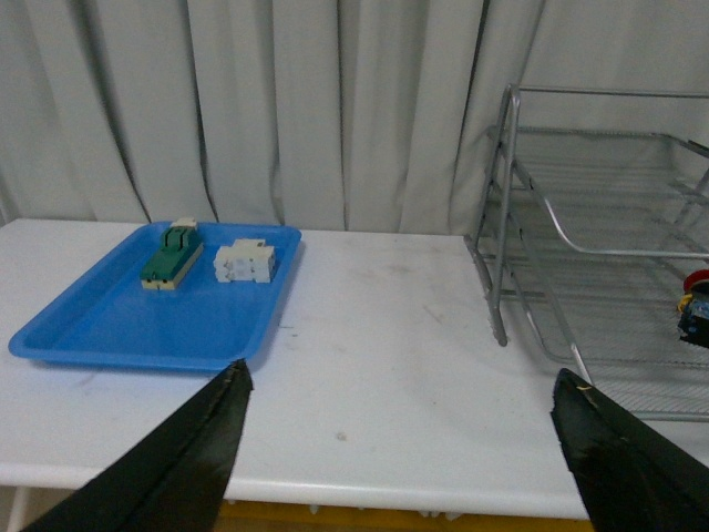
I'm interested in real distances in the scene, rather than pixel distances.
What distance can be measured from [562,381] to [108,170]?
2.521 ft

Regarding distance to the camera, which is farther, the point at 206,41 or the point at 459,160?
the point at 459,160

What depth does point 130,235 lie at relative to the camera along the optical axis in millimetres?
729

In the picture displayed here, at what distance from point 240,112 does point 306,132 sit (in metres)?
0.098

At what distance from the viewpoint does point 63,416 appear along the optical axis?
0.414m

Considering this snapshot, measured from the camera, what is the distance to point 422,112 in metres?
0.616

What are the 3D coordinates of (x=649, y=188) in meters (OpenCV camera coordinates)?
(0.441, -0.124, 0.654)

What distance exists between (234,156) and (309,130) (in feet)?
0.415

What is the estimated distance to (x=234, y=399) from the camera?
0.090 m

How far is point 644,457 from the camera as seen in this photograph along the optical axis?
7.1 cm

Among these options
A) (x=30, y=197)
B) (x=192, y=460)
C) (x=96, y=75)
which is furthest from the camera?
(x=30, y=197)

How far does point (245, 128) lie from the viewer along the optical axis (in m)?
0.651

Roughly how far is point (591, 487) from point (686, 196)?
67.9cm

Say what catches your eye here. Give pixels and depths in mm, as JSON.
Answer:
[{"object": "rack", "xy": [505, 222], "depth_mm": 508}, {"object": "button", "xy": [696, 309], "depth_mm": 364}]

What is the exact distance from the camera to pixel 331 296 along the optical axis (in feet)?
1.947

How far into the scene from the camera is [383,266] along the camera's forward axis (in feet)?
2.168

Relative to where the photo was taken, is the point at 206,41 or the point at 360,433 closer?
the point at 360,433

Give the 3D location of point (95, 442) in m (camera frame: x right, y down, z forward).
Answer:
(-0.230, 0.152, 0.391)
